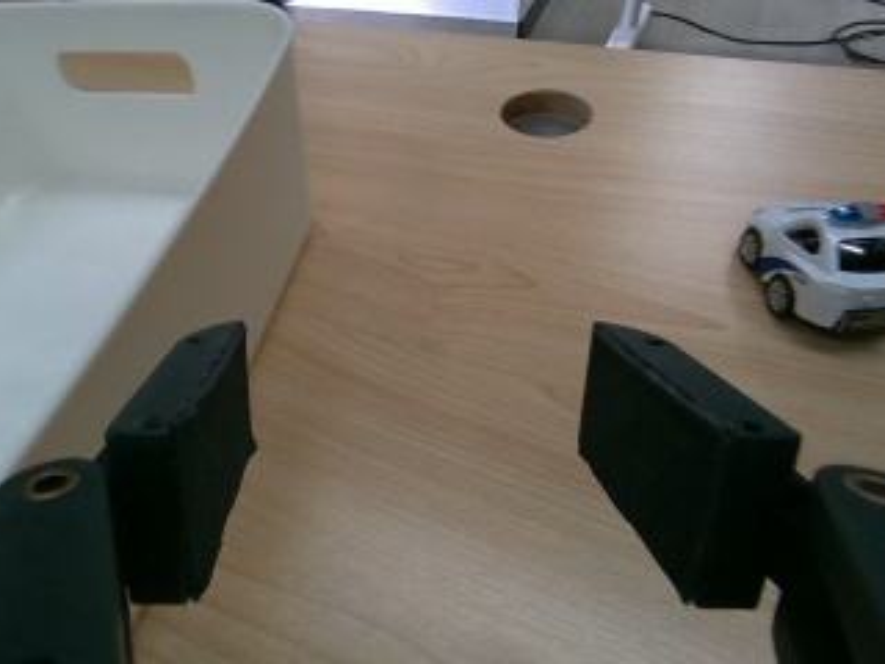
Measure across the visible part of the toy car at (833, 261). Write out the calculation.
Real size ≈ 4.3 cm
Opposite edges: (833, 206), (833, 330)
Apparent size = 330 - 206 = 124 px
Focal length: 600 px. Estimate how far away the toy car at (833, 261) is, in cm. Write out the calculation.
Depth = focal length · real size / apparent size = 600 · 4.3 / 124 = 20.8 cm
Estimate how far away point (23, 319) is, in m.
0.27
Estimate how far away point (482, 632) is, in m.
0.17
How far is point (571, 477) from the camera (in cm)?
19.5
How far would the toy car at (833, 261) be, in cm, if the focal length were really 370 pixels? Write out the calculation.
Depth = focal length · real size / apparent size = 370 · 4.3 / 124 = 12.8 cm
